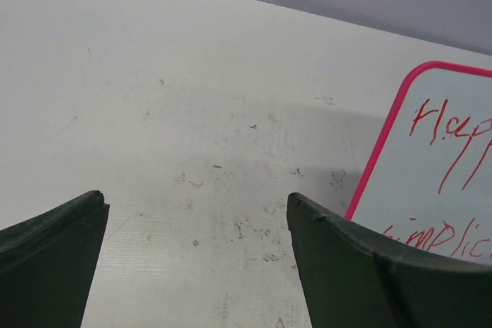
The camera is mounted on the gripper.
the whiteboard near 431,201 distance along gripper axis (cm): 10.0
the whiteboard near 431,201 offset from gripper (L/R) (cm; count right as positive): +25.3
